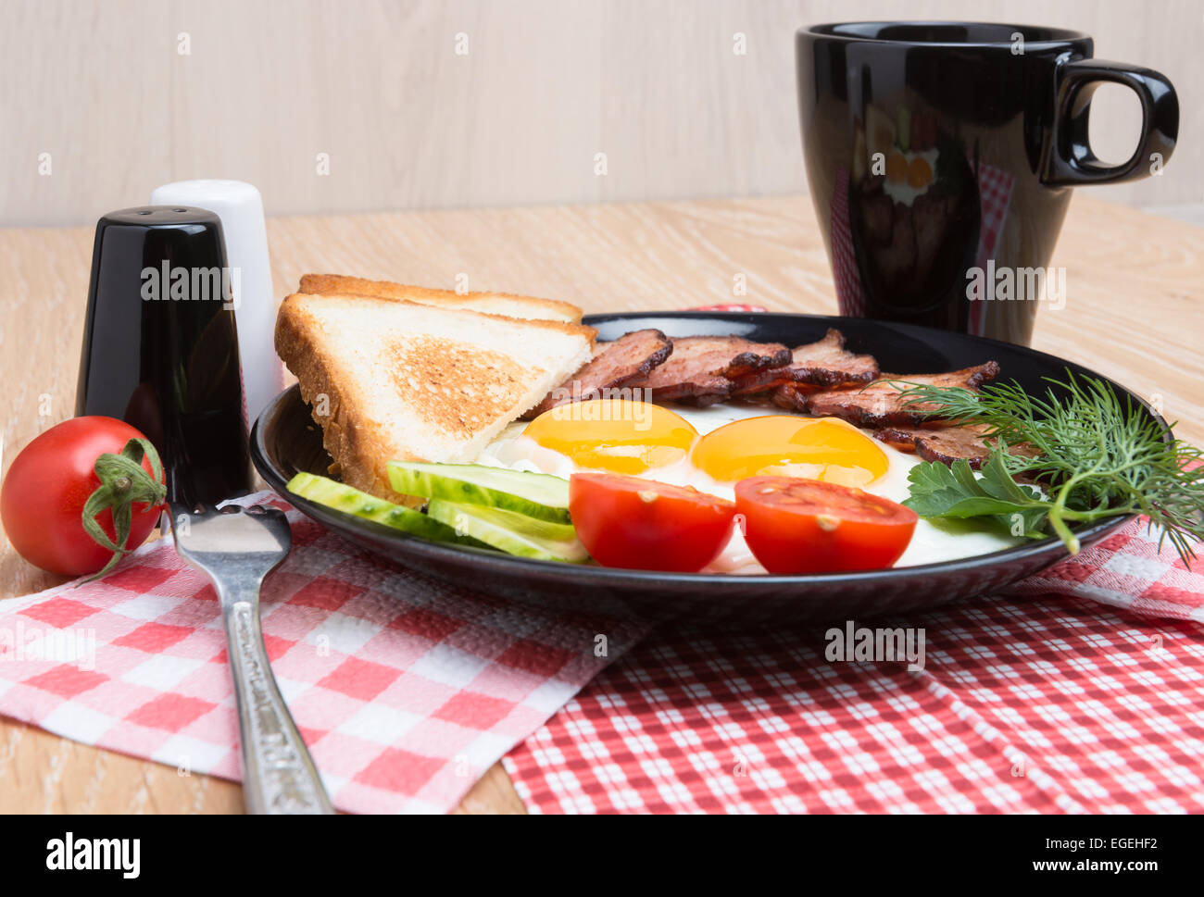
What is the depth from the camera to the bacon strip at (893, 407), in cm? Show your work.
Edges: (806, 400), (995, 377)
True size across the line of sight ≈ 5.1 cm
Size in pixels = sqrt((995 - 806)^2 + (400 - 377)^2) = 190 px
Focal length ≈ 1640 px
Distance = focal length * true size / size in pixels = 1640 * 5.1 / 190 = 44.0 cm
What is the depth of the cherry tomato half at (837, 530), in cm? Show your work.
Edges: (742, 518), (918, 518)
True size across the line of sight ≈ 3.6 cm
Size in pixels = 918 - 742 = 176 px
Distance = focal length * true size / size in pixels = 1640 * 3.6 / 176 = 33.5 cm
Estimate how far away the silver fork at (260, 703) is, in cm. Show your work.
Edges: (227, 508), (276, 814)
True size across the line of sight ≈ 6.2 cm
Size in pixels = sqrt((276 - 227)^2 + (814 - 508)^2) = 310 px
Distance = focal length * true size / size in pixels = 1640 * 6.2 / 310 = 32.8 cm
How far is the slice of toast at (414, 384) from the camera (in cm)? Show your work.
Edges: (277, 317), (591, 358)
True size across the line of sight ≈ 8.5 cm
Size in pixels = sqrt((591 - 277)^2 + (358 - 317)^2) = 317 px
Distance = focal length * true size / size in pixels = 1640 * 8.5 / 317 = 44.0 cm
